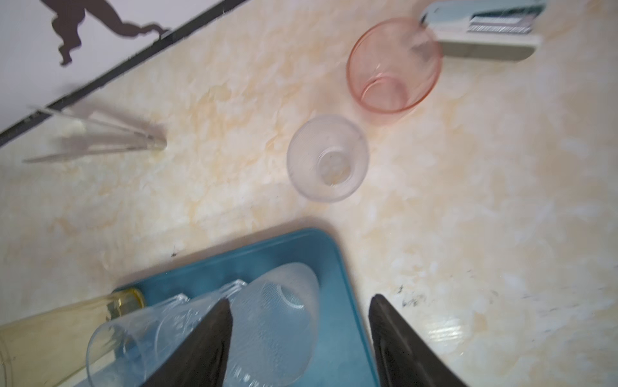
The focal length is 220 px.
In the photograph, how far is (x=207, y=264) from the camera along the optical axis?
307 millimetres

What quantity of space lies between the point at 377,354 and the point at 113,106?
484 millimetres

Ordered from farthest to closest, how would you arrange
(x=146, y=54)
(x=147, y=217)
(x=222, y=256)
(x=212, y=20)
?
(x=146, y=54) > (x=147, y=217) > (x=212, y=20) > (x=222, y=256)

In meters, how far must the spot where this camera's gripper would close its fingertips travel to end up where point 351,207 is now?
0.18

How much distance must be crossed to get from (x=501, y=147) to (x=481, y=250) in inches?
4.05

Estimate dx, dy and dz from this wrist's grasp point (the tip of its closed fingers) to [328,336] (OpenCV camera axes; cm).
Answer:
(3.2, 11.8, 16.8)

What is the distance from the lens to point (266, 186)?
292 millimetres

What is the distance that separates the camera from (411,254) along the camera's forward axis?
24.5 cm

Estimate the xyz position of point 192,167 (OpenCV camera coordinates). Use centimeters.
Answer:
(-16.2, -2.7, 32.2)

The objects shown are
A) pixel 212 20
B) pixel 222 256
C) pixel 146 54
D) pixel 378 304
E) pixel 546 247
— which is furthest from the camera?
pixel 146 54

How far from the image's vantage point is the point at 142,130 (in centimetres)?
34.6

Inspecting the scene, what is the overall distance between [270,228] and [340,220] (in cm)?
9.4

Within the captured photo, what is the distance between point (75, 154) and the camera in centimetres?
37.8

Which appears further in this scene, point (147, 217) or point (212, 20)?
point (147, 217)

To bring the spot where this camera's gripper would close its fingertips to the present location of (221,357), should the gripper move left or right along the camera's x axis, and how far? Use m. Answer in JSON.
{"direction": "left", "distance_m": 0.031}

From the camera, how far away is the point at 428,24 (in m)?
0.22

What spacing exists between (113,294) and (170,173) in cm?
18.0

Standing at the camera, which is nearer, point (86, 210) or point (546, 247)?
point (546, 247)

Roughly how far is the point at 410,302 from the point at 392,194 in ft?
0.38

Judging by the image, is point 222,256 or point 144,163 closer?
point 222,256

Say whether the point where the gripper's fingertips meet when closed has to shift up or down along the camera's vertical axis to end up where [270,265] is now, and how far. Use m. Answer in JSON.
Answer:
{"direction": "down", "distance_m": 0.045}

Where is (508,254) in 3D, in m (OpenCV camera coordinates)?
(0.213, 0.065, 0.222)

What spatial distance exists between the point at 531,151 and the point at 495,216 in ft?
0.23

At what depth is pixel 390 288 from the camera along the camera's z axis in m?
0.25

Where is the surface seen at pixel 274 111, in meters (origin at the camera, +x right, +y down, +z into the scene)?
(-0.037, -0.095, 0.292)

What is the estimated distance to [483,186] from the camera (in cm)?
22.9

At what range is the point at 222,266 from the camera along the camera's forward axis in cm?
30.1
